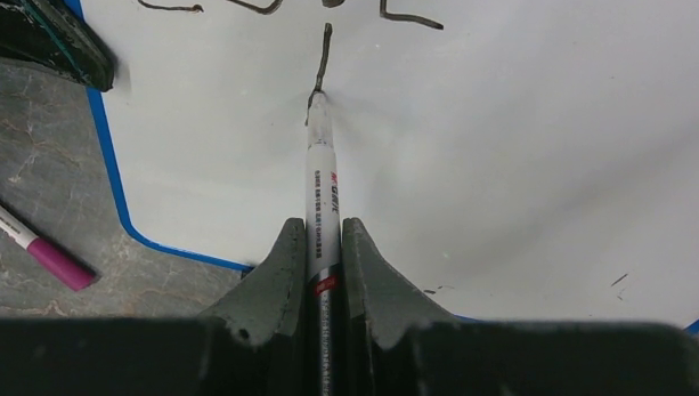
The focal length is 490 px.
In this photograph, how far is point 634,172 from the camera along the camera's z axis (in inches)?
7.26

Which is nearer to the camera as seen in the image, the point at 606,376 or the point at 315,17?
the point at 606,376

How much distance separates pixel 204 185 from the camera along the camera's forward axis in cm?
22.6

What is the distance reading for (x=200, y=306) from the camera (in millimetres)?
300

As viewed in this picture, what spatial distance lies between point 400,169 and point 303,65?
0.059 m

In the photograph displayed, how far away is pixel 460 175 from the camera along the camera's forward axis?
198 mm

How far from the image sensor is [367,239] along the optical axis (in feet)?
0.405

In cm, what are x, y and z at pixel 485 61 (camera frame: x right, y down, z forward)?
(4.4, -4.5, 15.9)

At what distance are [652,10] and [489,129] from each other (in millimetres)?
61

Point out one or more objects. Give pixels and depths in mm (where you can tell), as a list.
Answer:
- short dark stroke [324, 50]: 165 mm
- board [559, 124]: 173 mm
- white marker [320, 187]

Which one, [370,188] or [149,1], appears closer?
[149,1]

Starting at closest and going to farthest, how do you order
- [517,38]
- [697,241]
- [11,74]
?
[517,38] < [697,241] < [11,74]

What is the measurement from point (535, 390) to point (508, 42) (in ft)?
0.463

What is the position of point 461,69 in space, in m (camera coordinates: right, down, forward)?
(0.037, -0.043, 0.162)

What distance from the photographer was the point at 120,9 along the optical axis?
0.541 feet

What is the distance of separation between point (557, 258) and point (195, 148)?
0.553ft

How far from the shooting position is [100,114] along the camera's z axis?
0.203 meters

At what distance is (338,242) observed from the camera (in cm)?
11.9
